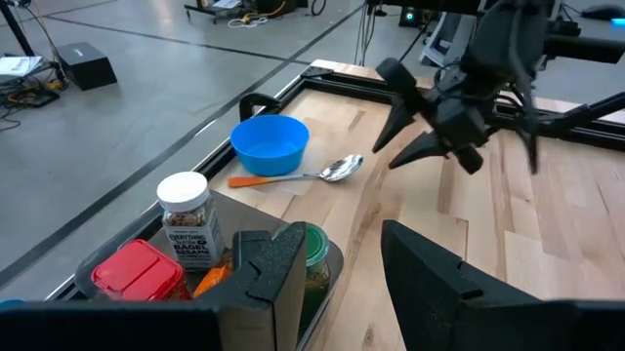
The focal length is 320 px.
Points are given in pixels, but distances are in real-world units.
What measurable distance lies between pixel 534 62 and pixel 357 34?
4.012m

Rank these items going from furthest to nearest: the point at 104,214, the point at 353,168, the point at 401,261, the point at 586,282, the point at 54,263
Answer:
the point at 104,214 → the point at 54,263 → the point at 353,168 → the point at 586,282 → the point at 401,261

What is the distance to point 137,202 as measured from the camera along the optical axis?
1702 mm

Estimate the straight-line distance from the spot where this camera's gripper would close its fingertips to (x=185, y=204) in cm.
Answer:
21.3

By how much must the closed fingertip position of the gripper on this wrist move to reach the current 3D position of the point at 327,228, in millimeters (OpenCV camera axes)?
(5, 44, 293)

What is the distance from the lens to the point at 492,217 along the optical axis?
1.392ft

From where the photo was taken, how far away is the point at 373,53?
3532 mm

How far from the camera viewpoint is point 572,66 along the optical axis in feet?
9.956

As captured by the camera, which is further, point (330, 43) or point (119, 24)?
point (119, 24)

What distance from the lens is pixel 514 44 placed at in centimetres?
29.0

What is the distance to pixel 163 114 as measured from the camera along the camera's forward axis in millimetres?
2399

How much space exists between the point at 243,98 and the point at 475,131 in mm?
425

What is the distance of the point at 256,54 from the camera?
3.385m

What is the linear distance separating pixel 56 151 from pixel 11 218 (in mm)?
593

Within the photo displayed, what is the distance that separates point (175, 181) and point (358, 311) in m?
0.221

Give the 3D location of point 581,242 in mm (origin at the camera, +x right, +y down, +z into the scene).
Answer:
(336, 80, 395)

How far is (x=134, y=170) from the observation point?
6.248 feet

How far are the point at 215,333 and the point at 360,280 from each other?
13.03 inches

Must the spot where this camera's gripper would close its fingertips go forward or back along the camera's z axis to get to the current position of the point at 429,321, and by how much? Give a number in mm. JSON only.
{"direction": "back", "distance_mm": 38}

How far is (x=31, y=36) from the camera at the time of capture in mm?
3303

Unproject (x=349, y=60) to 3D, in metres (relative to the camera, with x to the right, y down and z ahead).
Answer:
(0.349, -1.224, 3.277)

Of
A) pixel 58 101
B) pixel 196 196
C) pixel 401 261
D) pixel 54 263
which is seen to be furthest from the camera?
pixel 58 101

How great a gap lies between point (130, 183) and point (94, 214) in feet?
0.826

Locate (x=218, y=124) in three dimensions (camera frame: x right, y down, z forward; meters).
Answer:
(-0.710, -0.399, 2.311)

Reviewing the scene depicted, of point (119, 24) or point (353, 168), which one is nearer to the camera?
point (353, 168)

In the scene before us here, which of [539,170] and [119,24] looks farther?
[119,24]

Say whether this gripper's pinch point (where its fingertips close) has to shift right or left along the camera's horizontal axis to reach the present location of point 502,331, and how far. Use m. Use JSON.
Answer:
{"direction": "right", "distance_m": 0.018}
